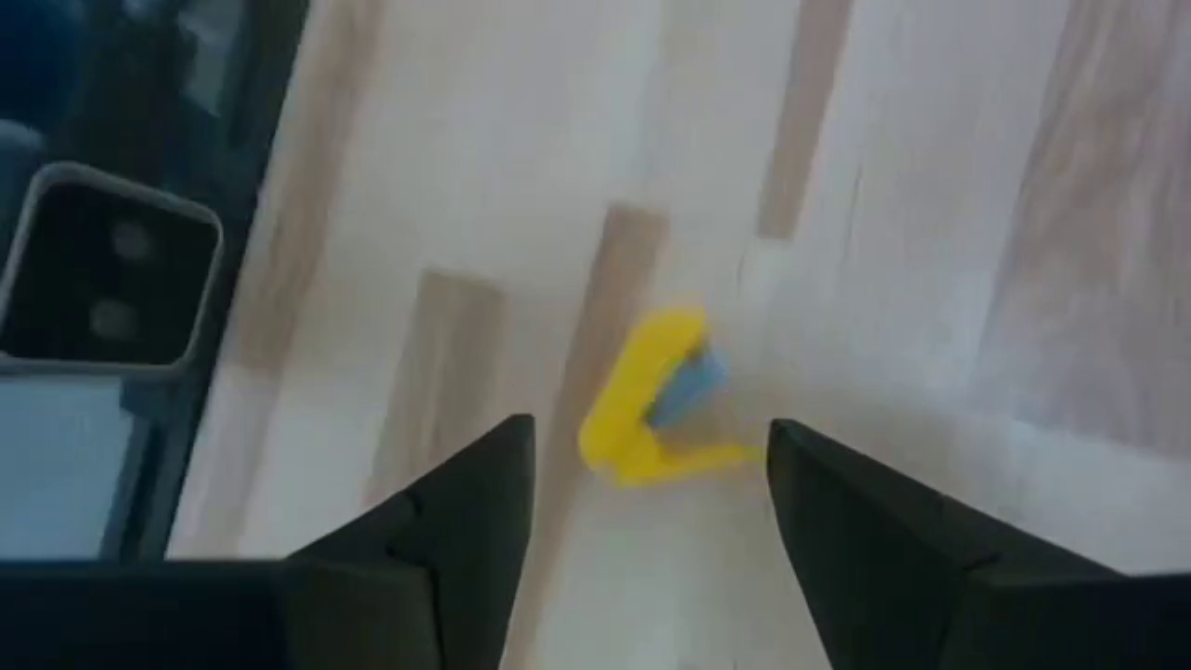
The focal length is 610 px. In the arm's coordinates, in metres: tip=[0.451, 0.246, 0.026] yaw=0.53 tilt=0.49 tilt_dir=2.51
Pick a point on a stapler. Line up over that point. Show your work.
Stapler: at (652, 401)
Going straight down, the gripper lands at: (665, 434)
Gap right in the image ≈ -0.003 m
Gap up in the image ≈ 0.007 m
Image right, in the arm's axes = (cos(yaw), sin(yaw)) = (cos(0.53), sin(0.53)) = (0.863, 0.506)
Image up, in the arm's axes = (-sin(yaw), cos(yaw)) = (-0.506, 0.863)
Move = gap right × image right + gap up × image up = -0.003 × (0.863, 0.506) + 0.007 × (-0.506, 0.863) = (-0.006, 0.005) m
New position = tip + move = (0.451, 0.246) + (-0.006, 0.005) = (0.445, 0.251) m
Distance to move = √((-0.006)² + 0.005²) = 0.008 m
Lined up already (within 0.02 m)? 0.008 < 0.02, so yes
